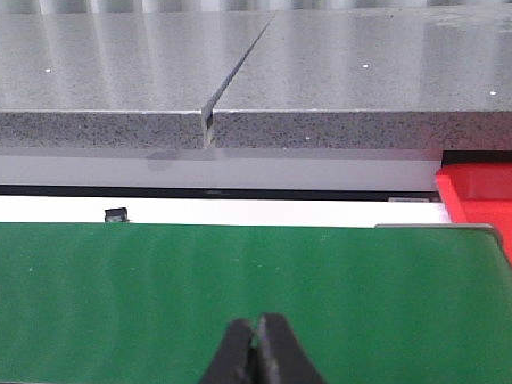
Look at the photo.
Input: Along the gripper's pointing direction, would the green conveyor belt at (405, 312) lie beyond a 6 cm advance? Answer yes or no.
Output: yes
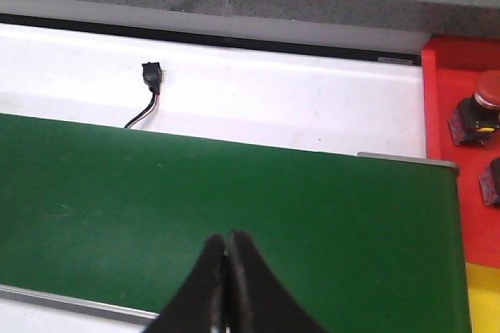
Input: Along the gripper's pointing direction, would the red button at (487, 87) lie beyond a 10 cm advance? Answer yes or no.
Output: yes
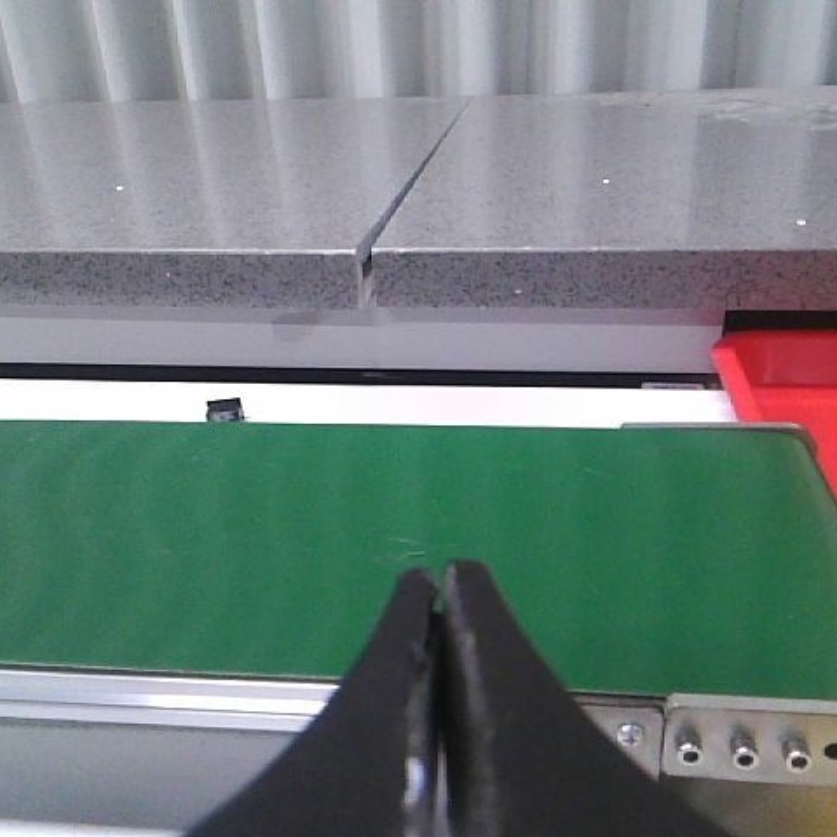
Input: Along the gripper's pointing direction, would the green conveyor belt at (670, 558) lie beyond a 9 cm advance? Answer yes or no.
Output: yes
